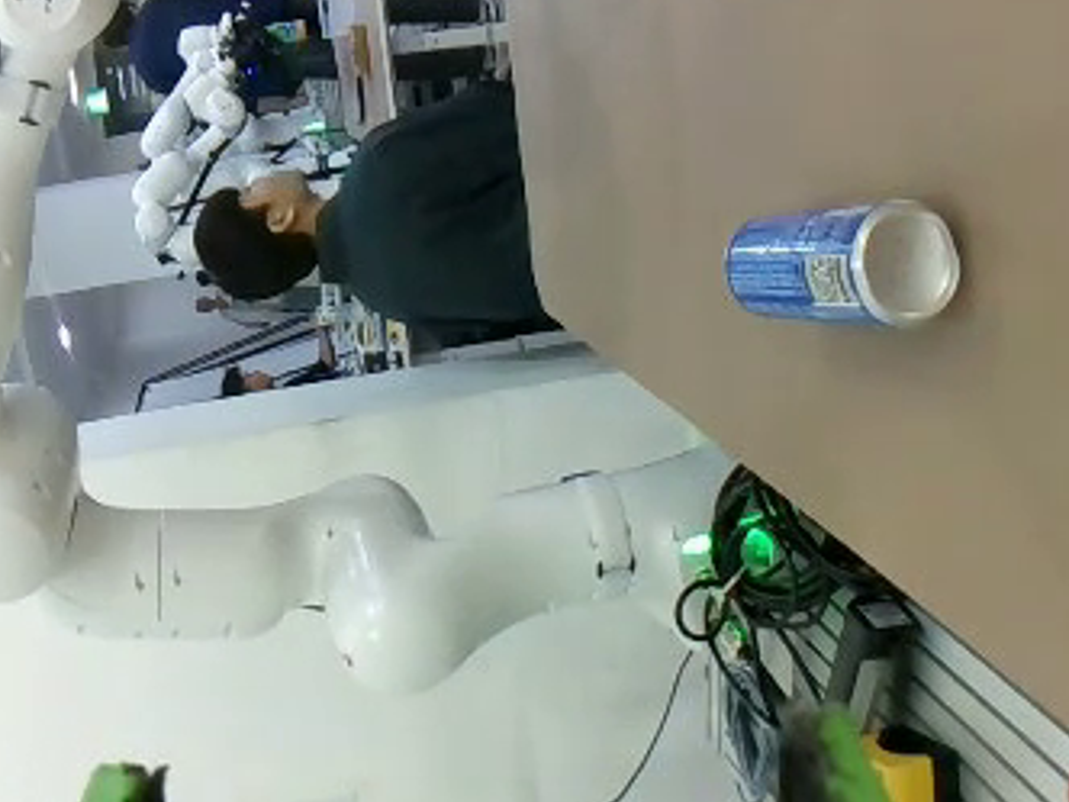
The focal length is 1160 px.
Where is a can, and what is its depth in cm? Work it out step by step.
Position in the image: (880, 262)
Edges: (841, 210), (841, 320)
Span in pixels = 320 − 210 = 110 px
Physical span ≈ 4.6 cm
Depth = focal length × physical span / span in pixels = 1160 × 4.6 / 110 = 48.5 cm
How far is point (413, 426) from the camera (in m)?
1.903
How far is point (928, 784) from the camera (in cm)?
75.8
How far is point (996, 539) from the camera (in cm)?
46.2
